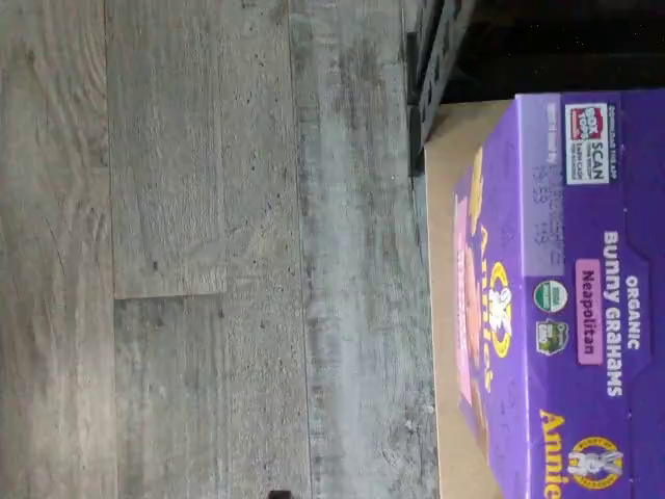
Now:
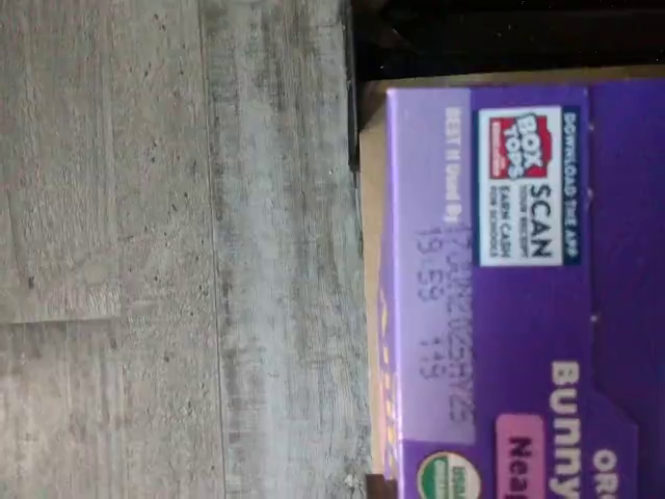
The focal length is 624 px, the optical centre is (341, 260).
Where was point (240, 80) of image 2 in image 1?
[321, 106]
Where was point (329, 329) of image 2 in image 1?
[392, 302]
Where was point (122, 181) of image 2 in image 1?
[228, 185]
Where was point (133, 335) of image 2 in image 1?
[236, 307]
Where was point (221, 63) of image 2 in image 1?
[307, 93]
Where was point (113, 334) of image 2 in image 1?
[221, 306]
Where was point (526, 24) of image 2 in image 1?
[556, 64]
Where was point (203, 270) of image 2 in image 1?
[291, 255]
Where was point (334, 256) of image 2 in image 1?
[396, 244]
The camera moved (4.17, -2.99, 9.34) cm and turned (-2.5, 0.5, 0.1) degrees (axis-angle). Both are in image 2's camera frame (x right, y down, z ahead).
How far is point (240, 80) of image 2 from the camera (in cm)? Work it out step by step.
Same point in image 1: (321, 106)
Lens distortion: small
Corrected for the turn = (321, 106) rotated by (2.5, -0.5, -0.1) degrees = (315, 77)
Disparity in x = 315 - 240 = 75 px
Pixels from centre = 315 - 341 = -26 px
Depth = (focal length * move right - pixels from centre * move ahead) / disparity = (624 * 4.17 - (-26) * 9.34) / 75 = (2602.08 - (-242.84)) / 75 = 2844.92 / 75 = 37.9 cm
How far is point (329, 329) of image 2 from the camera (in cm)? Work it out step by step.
Same point in image 1: (392, 302)
Lens distortion: small
Corrected for the turn = (392, 302) rotated by (2.5, -0.5, -0.1) degrees = (386, 275)
Disparity in x = 386 - 329 = 57 px
Pixels from centre = 386 - 341 = 45 px
Depth = (focal length * move right - pixels from centre * move ahead) / disparity = (624 * 4.17 - 45 * 9.34) / 57 = (2602.08 - 420.3) / 57 = 2181.78 / 57 = 38.3 cm
